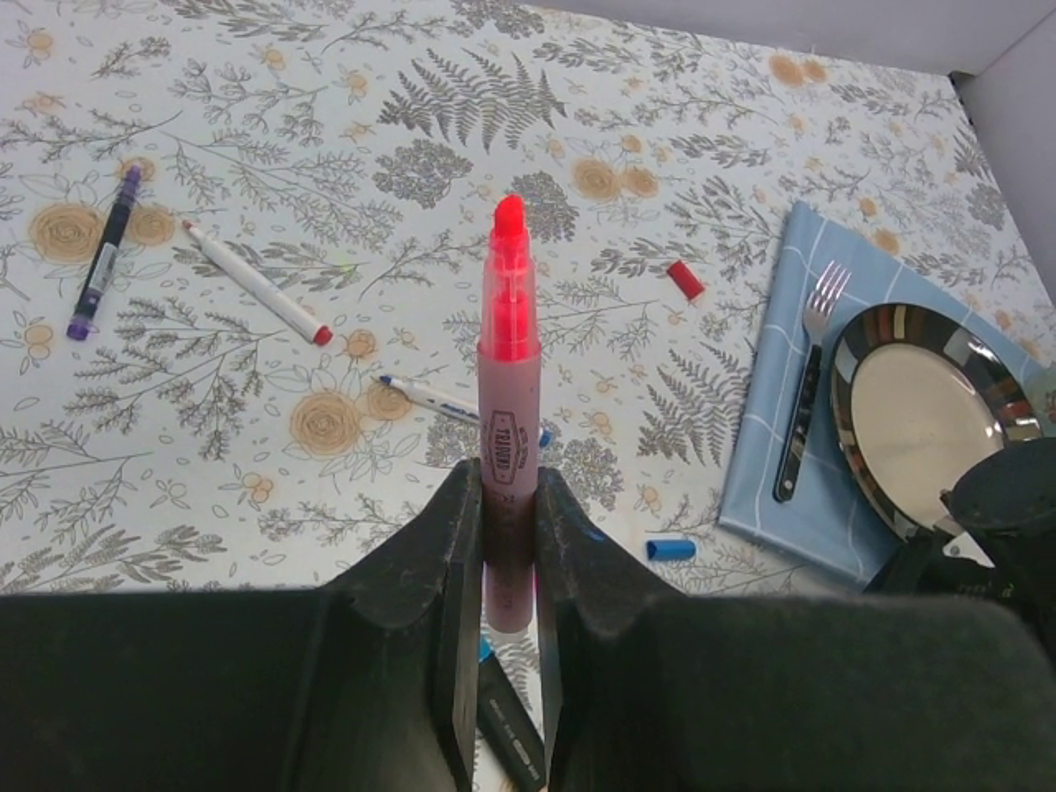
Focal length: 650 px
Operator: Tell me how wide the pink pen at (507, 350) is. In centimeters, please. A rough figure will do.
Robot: 1 cm
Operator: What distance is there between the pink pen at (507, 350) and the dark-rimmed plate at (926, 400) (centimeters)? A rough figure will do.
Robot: 54 cm
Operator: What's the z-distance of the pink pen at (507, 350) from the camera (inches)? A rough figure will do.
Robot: 4 in
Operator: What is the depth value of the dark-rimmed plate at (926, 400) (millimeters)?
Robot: 529 mm
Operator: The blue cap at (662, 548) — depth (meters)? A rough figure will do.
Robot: 0.41 m
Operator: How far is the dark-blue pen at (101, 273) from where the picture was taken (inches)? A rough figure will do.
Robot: 14 in
